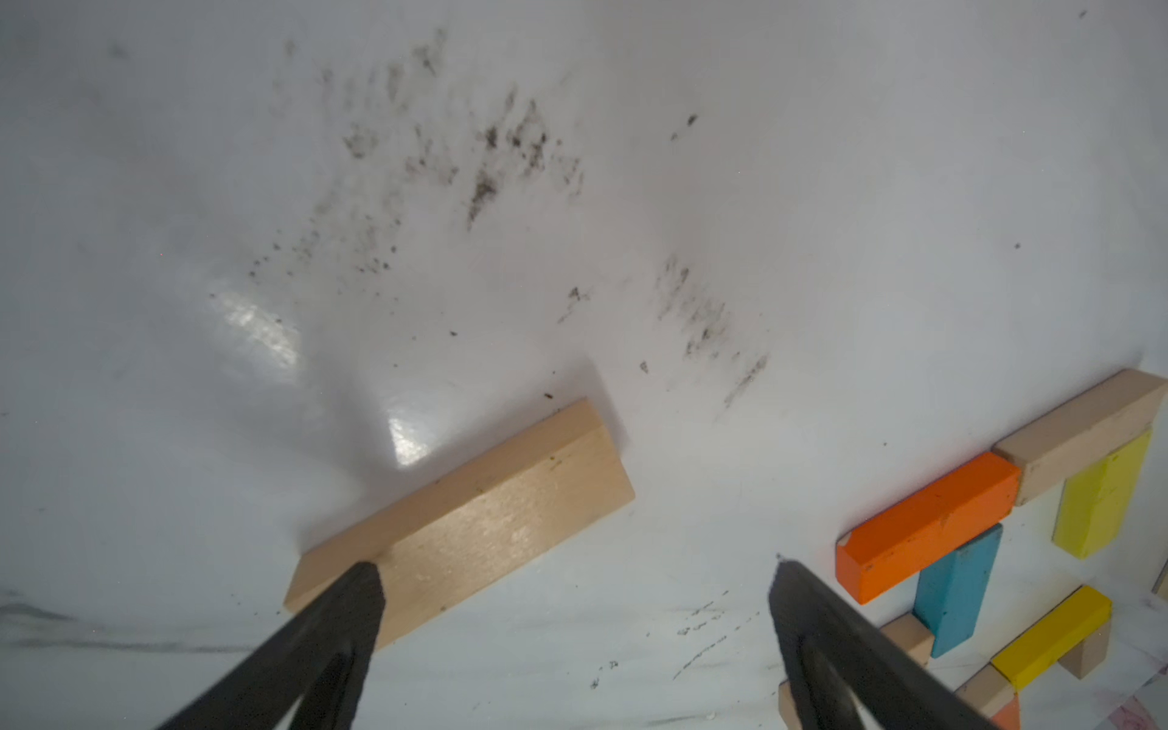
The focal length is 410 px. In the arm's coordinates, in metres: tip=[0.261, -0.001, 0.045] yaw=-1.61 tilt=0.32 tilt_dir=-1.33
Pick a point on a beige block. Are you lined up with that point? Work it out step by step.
Beige block: at (517, 500)
Going straight down, the gripper lands at: (555, 520)
Gap right in the image ~ -0.009 m
Gap up in the image ~ 0.009 m
Image right, in the arm's axes = (cos(yaw), sin(yaw)) = (cos(-1.61), sin(-1.61)) = (-0.039, -0.999)
Image up, in the arm's axes = (-sin(yaw), cos(yaw)) = (0.999, -0.039)
Move = gap right * image right + gap up * image up = -0.009 * (-0.039, -0.999) + 0.009 * (0.999, -0.039) = (0.009, 0.009) m
New position = tip + move = (0.261, -0.001) + (0.009, 0.009) = (0.270, 0.008) m
Distance to move = sqrt(0.009**2 + 0.009**2) = 0.013 m
Lined up (within 0.02 m)? 0.013 < 0.02, so yes
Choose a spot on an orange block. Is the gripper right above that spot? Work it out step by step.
Orange block: at (934, 521)
Going straight down, the gripper lands at: (555, 520)
Gap right in the image ~ 0.168 m
Gap up in the image ~ -0.047 m
Image right, in the arm's axes = (cos(yaw), sin(yaw)) = (cos(-1.61), sin(-1.61)) = (-0.039, -0.999)
Image up, in the arm's axes = (-sin(yaw), cos(yaw)) = (0.999, -0.039)
Move = gap right * image right + gap up * image up = 0.168 * (-0.039, -0.999) + (-0.047) * (0.999, -0.039) = (-0.054, -0.166) m
New position = tip + move = (0.261, -0.001) + (-0.054, -0.166) = (0.207, -0.167) m
Distance to move = sqrt((-0.054)**2 + (-0.166)**2) = 0.175 m
Lined up (within 0.02 m)? 0.175 >= 0.02, so no
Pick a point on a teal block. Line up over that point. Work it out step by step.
Teal block: at (951, 586)
Going straight down, the gripper lands at: (555, 520)
Gap right in the image ~ 0.201 m
Gap up in the image ~ -0.095 m
Image right, in the arm's axes = (cos(yaw), sin(yaw)) = (cos(-1.61), sin(-1.61)) = (-0.039, -0.999)
Image up, in the arm's axes = (-sin(yaw), cos(yaw)) = (0.999, -0.039)
Move = gap right * image right + gap up * image up = 0.201 * (-0.039, -0.999) + (-0.095) * (0.999, -0.039) = (-0.103, -0.197) m
New position = tip + move = (0.261, -0.001) + (-0.103, -0.197) = (0.158, -0.198) m
Distance to move = sqrt((-0.103)**2 + (-0.197)**2) = 0.222 m
Already lined up (within 0.02 m)? 0.222 >= 0.02, so no
